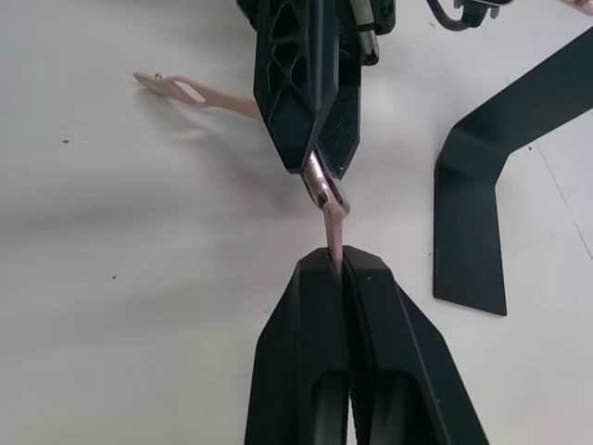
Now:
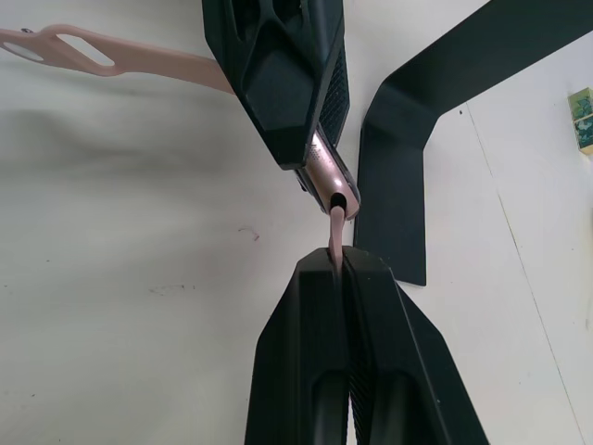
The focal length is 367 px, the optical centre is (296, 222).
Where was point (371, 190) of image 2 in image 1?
[447, 224]
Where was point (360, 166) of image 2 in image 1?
[436, 203]
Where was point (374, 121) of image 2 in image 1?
[447, 162]
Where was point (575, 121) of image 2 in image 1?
out of view
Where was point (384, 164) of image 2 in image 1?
[457, 200]
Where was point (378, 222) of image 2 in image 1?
[455, 252]
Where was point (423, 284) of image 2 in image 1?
[504, 314]
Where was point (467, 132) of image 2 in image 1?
[539, 168]
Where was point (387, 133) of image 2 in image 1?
[459, 172]
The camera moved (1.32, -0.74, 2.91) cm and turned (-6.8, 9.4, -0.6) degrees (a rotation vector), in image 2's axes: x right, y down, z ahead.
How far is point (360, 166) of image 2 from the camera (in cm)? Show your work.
In image 1: (436, 203)
Lens distortion: small
Corrected for the turn = (436, 203) rotated by (6.8, -9.4, 0.6) degrees = (372, 162)
Disparity in x = 372 - 360 = 12 px
Pixels from centre = 372 - 296 = 76 px
Depth = (focal length · move right - pixels from centre · move ahead) / disparity = (367 · 1.32 - 76 · 2.91) / 12 = (484.44 - 221.16) / 12 = 263.28 / 12 = 21.9 cm
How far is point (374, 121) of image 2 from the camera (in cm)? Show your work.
In image 1: (447, 162)
Lens distortion: small
Corrected for the turn = (447, 162) rotated by (6.8, -9.4, 0.6) degrees = (384, 122)
Disparity in x = 384 - 374 = 10 px
Pixels from centre = 384 - 296 = 88 px
Depth = (focal length · move right - pixels from centre · move ahead) / disparity = (367 · 1.32 - 88 · 2.91) / 10 = (484.44 - 256.08) / 10 = 228.36 / 10 = 22.8 cm
